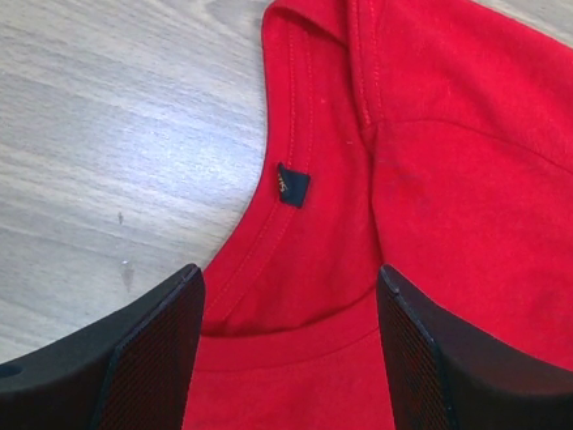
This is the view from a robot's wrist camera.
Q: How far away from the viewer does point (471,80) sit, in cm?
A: I'd estimate 24.1 cm.
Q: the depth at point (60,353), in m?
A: Close to 0.086 m.
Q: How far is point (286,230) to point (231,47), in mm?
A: The distance is about 90 mm.
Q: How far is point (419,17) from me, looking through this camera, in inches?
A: I'd say 9.4 in.
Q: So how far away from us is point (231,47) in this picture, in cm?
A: That's 24.1 cm.
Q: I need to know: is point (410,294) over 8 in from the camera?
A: No.
